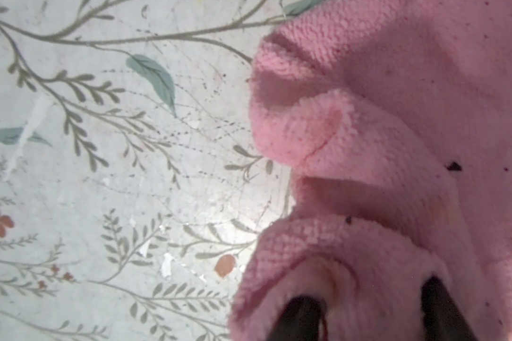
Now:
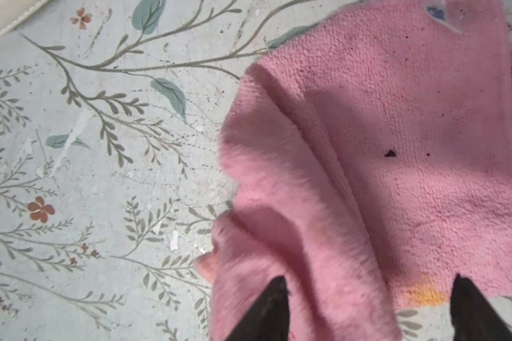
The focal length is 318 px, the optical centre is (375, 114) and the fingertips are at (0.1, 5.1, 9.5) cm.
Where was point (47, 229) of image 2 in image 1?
[6, 245]
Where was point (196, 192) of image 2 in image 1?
[193, 206]
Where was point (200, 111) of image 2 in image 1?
[195, 101]
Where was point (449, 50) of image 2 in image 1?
out of view
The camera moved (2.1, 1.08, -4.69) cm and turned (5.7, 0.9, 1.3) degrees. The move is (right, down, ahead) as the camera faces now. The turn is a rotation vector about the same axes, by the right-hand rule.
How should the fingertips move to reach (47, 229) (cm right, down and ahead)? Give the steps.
In image 1: (6, 245)
Lens distortion: small
Corrected for the turn = (6, 245) rotated by (-5.7, -0.9, -1.3) degrees = (-21, 296)
Parallax in x = -21 - 47 = -68 px
Pixels from centre = -21 - 375 = -396 px
Depth = (focal length × move right - pixels from centre × move ahead) / parallax = (318 × 2.1 - (-396) × (-4.69)) / (-68) = (667.8 - 1857.24) / (-68) = -1189.44 / (-68) = 17.5 cm
Right of the camera ≈ -18.1 cm
Down from the camera ≈ 6.0 cm
From the fingertips = (right, down, depth) - fingertips = (-18.1, 6.0, 17.5) - (0.1, 5.1, 9.5) = (-18.2, 0.9, 8.0) cm
Between the fingers? no
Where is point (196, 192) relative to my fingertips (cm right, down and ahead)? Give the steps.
In image 1: (193, 206)
Lens distortion: small
Corrected for the turn = (193, 206) rotated by (-5.7, -0.9, -1.3) degrees = (182, 247)
Parallax in y = 247 - 192 = 55 px
Pixels from centre = 247 - 114 = 133 px
Depth = (focal length × move down - pixels from centre × move ahead) / parallax = (318 × 1.08 - 133 × (-4.69)) / 55 = (343.44 - (-623.77)) / 55 = 967.21 / 55 = 17.6 cm
Right of the camera ≈ -9.9 cm
Down from the camera ≈ 4.1 cm
From the fingertips = (right, down, depth) - fingertips = (-9.9, 4.1, 17.6) - (0.1, 5.1, 9.5) = (-10.0, -1.0, 8.1) cm
Between the fingers? no
